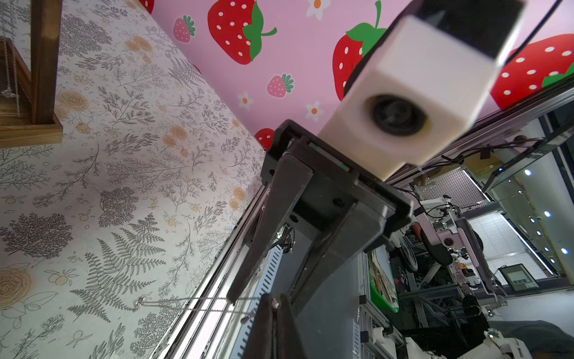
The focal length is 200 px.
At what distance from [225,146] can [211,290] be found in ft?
1.176

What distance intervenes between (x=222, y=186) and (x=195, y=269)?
0.645ft

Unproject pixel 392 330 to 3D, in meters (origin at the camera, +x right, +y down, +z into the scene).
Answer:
(0.411, 0.491, 0.728)

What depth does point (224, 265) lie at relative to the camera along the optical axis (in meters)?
0.417

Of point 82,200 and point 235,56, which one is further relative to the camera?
point 235,56

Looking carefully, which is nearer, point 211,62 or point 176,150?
point 176,150

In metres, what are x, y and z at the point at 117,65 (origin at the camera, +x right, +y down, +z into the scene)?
(-0.368, -0.257, 0.454)

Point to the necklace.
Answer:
[192,300]

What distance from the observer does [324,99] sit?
0.655m

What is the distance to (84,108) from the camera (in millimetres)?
365

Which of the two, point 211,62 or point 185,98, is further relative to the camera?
point 211,62

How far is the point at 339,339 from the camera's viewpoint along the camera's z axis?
541 millimetres

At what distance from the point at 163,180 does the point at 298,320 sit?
42.0 cm

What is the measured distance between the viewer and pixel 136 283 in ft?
1.006

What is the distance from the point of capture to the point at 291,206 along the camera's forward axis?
121 millimetres

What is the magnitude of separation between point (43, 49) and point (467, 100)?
0.356m

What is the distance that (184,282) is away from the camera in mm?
352

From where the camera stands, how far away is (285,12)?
0.562m
